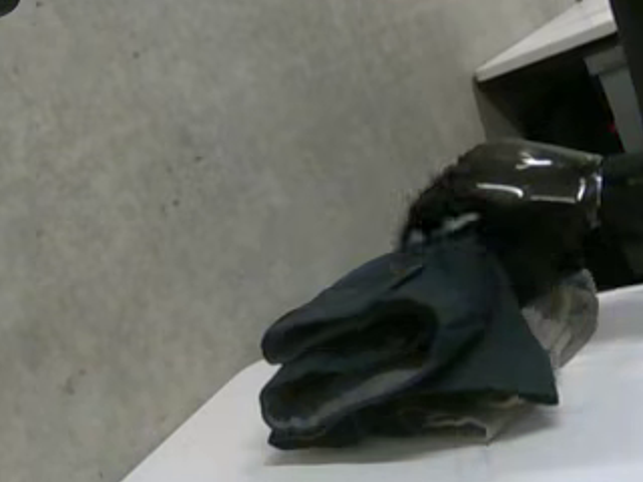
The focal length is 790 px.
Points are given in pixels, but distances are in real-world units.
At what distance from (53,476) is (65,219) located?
24.3 cm

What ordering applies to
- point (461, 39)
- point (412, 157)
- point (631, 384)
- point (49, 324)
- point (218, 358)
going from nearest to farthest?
point (631, 384) < point (49, 324) < point (218, 358) < point (412, 157) < point (461, 39)

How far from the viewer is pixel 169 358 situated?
2.798 feet

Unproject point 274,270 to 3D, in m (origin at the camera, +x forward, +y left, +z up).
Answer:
(1.026, 0.062, -0.037)

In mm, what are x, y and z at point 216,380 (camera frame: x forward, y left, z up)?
(902, 120, -158)

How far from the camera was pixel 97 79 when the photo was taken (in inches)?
33.45

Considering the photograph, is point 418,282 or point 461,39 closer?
point 418,282

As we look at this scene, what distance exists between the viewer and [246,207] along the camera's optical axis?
39.63 inches

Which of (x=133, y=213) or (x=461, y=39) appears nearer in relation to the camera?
(x=133, y=213)

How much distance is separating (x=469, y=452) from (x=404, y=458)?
0.168 ft

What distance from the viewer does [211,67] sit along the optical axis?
101.2 centimetres

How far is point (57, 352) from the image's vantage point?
743 millimetres

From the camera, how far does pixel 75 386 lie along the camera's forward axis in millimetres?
752

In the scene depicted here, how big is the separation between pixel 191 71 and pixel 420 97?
609mm

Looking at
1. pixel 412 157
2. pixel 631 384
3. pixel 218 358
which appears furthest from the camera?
pixel 412 157

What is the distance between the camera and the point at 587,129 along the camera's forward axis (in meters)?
1.768

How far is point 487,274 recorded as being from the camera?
0.564 m

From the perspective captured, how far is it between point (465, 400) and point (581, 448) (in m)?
0.087

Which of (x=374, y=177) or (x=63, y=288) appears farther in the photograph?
(x=374, y=177)

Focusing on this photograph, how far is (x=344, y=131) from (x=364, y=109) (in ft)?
0.276

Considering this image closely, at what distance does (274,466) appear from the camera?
0.655m

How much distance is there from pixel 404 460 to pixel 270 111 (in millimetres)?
631

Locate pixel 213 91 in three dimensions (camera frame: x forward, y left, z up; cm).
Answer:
(100.2, 13.9, 19.3)
